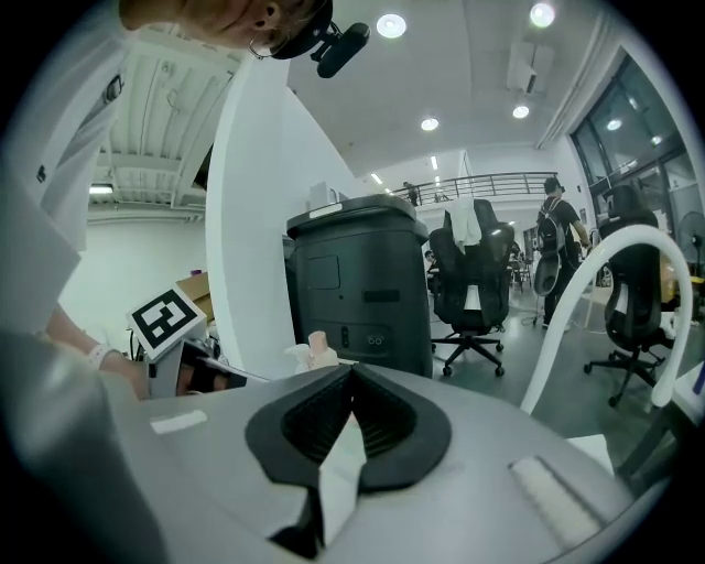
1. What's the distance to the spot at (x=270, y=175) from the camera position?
The camera is 55.9 centimeters from the spot at (x=270, y=175).
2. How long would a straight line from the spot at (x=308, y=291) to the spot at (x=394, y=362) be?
Best guess: 42.5 centimeters.
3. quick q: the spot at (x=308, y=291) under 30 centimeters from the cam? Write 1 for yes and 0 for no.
0
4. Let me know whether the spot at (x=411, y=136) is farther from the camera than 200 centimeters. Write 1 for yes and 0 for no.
1
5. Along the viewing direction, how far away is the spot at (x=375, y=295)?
Somewhere near 54.4 centimeters.
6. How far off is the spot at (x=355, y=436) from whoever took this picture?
The camera is 26.0 centimeters from the spot at (x=355, y=436).
